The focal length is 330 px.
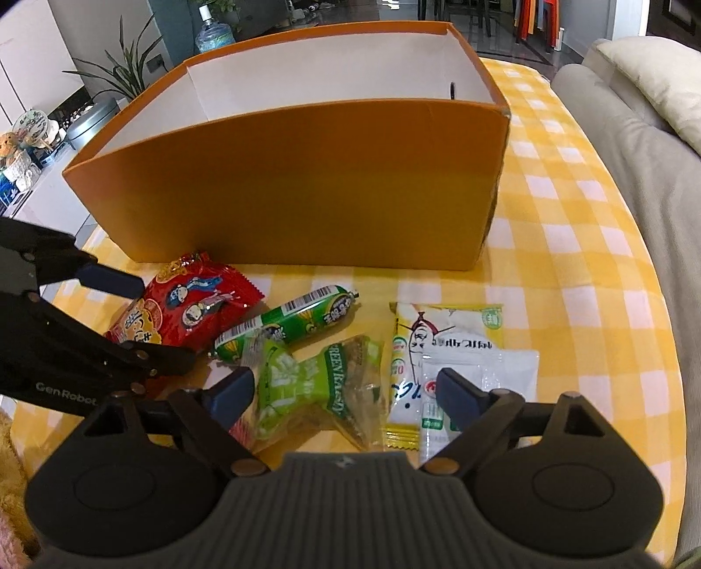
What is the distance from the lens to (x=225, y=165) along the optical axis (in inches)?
6.14

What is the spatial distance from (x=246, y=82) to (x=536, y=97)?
1.252 feet

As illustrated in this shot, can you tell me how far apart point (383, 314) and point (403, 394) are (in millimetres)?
56

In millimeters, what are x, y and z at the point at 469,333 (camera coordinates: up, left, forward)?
(-20, -66, 167)

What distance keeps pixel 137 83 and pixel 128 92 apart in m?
0.072

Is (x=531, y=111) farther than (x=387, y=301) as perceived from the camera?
Yes

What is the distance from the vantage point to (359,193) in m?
0.164

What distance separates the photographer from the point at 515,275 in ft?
0.650

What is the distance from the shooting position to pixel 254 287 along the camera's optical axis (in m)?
0.206

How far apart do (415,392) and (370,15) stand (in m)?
3.700

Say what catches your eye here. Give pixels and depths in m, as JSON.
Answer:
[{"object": "green packet", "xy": [316, 385], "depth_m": 0.132}]

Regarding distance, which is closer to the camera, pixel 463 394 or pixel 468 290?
pixel 463 394

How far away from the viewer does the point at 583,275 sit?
188mm

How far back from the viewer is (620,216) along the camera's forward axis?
21.1 cm

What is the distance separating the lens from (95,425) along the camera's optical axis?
6.2 centimetres

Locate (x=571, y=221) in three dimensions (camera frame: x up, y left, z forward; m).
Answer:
(0.060, -0.182, 0.215)

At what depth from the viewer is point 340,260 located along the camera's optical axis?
216 millimetres

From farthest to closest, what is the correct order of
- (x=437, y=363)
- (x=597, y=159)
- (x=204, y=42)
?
(x=204, y=42) → (x=597, y=159) → (x=437, y=363)
